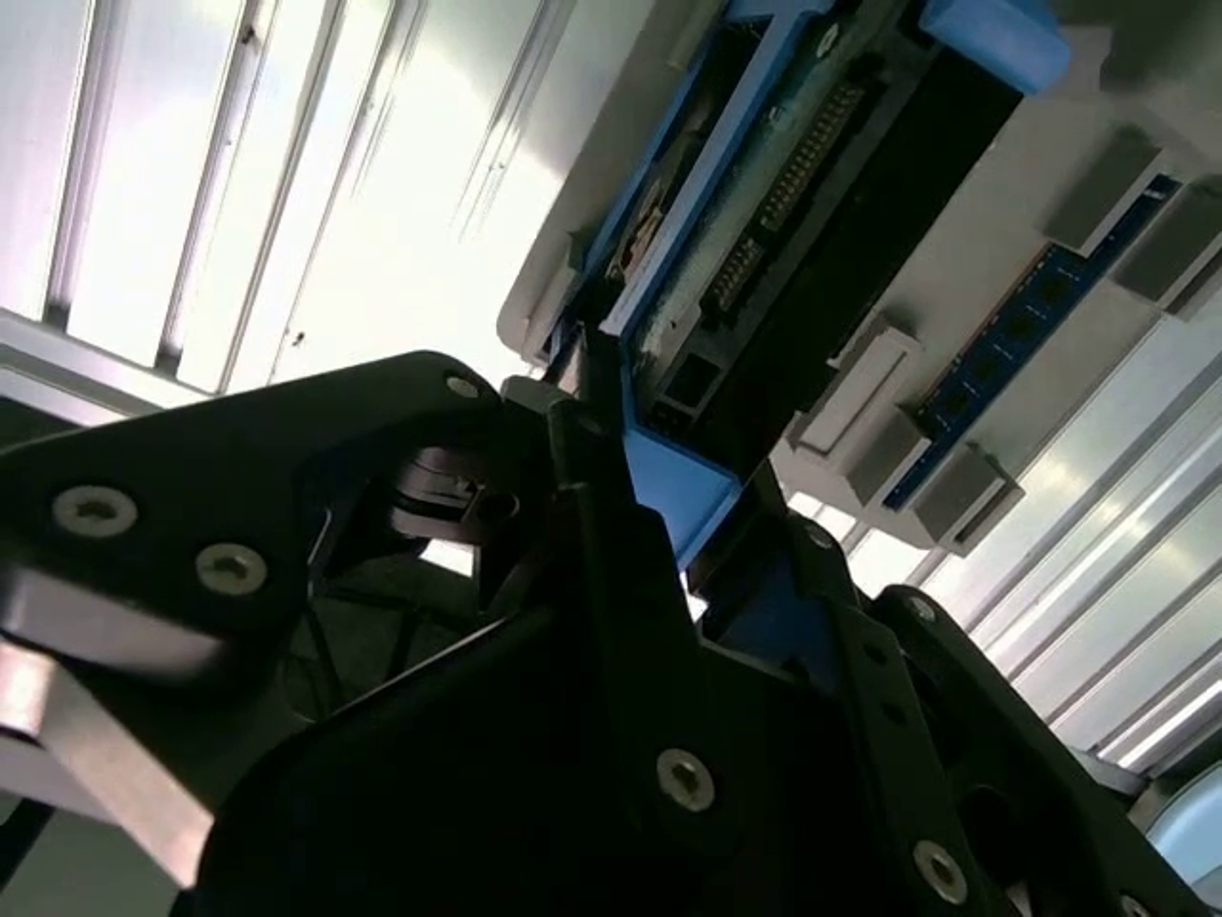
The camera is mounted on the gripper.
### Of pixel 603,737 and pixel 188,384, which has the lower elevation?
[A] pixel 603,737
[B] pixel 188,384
[B]

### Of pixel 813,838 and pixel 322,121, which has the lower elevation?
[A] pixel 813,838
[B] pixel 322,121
[B]

